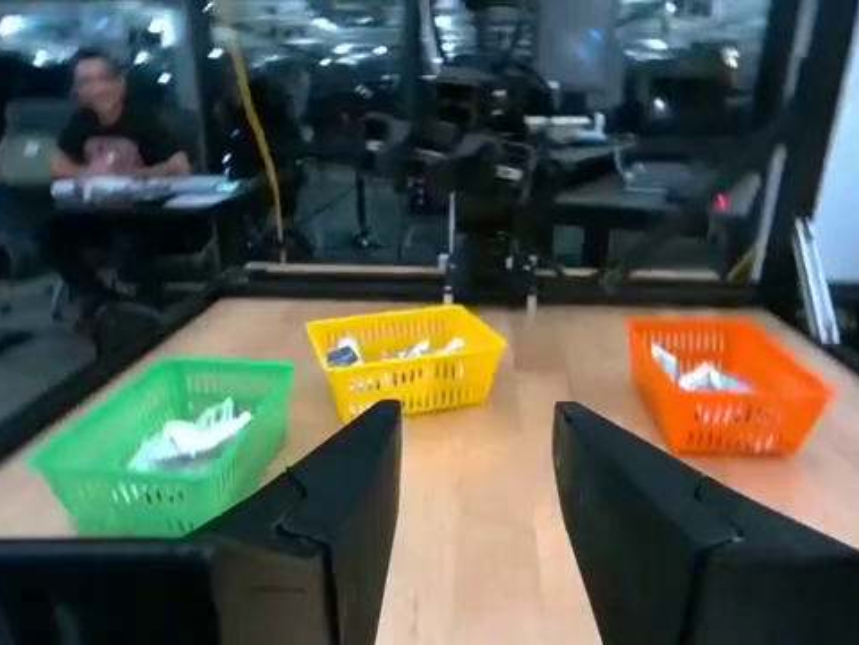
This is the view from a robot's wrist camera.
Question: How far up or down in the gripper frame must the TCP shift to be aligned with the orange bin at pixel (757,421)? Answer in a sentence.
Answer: In the gripper frame, the vertical correction needed to align with the orange bin at pixel (757,421) is 147 millimeters down.

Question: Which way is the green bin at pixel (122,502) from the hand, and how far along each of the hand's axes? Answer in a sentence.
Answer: It needs 191 millimeters left, 156 millimeters down and 187 millimeters forward.

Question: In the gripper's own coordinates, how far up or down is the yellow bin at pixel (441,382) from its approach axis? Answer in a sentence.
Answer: For the arm to point straight at the yellow bin at pixel (441,382), its up/down shift in gripper coordinates is 148 millimeters down.

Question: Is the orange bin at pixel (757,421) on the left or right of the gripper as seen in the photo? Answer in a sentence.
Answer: I'm going with right.

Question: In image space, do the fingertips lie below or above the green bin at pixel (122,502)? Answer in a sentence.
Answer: The fingertips appear above the green bin at pixel (122,502) in the image.

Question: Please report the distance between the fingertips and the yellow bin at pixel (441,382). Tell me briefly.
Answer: My estimate: 368 millimeters.

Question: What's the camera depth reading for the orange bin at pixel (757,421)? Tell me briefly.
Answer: Around 412 millimeters.

